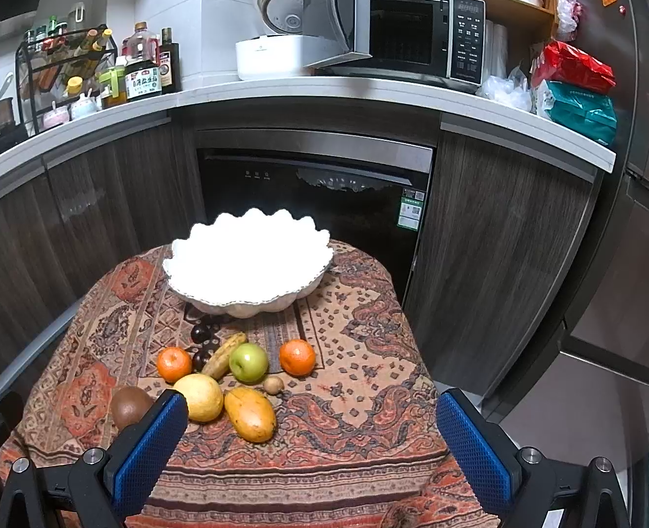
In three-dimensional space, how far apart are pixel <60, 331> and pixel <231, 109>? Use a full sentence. Between pixel <60, 331> and pixel <231, 109>, the distance is 65.6cm.
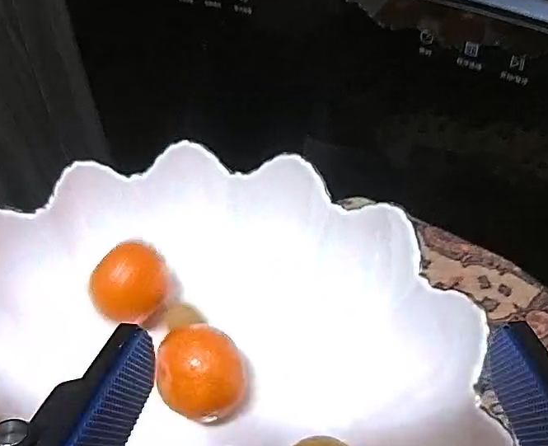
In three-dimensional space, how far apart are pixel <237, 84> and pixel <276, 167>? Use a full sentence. Between pixel <237, 84> and pixel <276, 167>, the distance is 15.3cm.
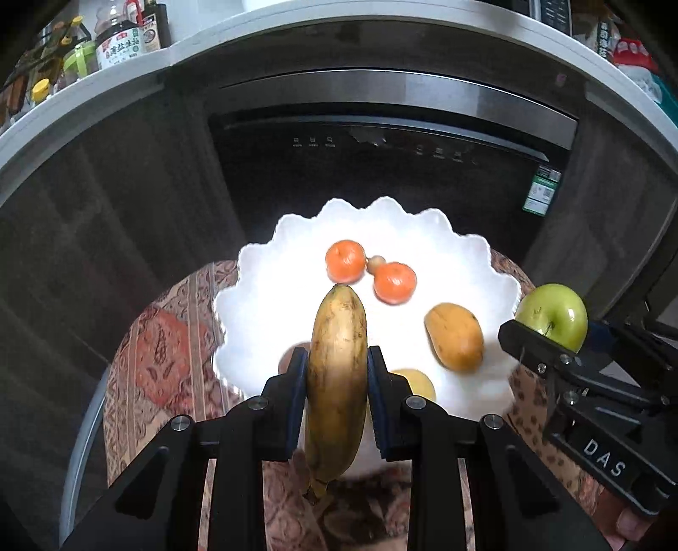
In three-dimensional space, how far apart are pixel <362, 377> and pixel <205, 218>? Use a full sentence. Between pixel <362, 377> and pixel <205, 218>, the distance is 52.3cm.
